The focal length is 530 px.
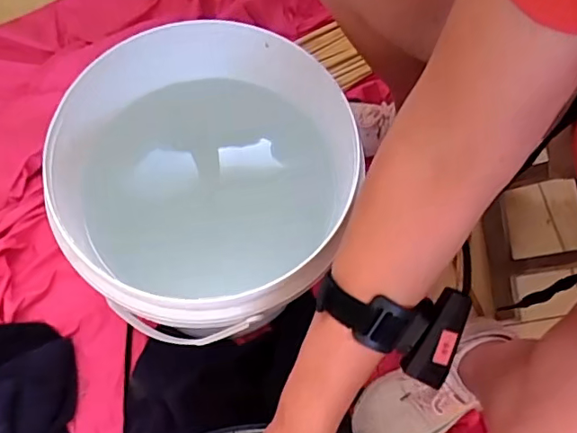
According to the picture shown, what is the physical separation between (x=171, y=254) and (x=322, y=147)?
229 millimetres

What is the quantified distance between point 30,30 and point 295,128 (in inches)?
20.50

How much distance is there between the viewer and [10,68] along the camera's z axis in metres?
0.832

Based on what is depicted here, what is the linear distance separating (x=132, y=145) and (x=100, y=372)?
0.313 m

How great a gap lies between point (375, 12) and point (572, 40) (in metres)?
0.221

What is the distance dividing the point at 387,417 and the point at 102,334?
38.8 centimetres

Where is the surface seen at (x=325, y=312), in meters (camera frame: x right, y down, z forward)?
(0.024, 0.066, 0.367)

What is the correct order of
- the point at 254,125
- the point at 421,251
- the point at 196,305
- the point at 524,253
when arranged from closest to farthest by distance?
the point at 421,251, the point at 196,305, the point at 254,125, the point at 524,253

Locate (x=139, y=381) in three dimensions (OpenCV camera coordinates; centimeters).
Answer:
(-20.4, 22.4, 70.2)

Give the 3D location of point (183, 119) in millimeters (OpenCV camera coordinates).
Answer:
(-129, -118, 635)

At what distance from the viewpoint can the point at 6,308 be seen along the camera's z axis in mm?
701

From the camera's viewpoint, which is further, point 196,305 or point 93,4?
point 93,4

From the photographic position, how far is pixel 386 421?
26.45 inches

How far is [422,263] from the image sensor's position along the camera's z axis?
355 mm

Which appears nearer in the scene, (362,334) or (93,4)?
(362,334)

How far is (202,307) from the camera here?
0.436 meters

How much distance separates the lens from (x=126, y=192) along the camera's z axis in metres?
0.618

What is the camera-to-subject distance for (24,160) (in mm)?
755

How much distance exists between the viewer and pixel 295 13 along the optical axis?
0.881m

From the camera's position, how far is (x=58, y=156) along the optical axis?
0.500 metres

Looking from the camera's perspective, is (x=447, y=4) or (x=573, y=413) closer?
(x=573, y=413)

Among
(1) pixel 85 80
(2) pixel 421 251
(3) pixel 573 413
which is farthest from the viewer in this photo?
(1) pixel 85 80

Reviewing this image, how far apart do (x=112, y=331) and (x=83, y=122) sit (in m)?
0.309
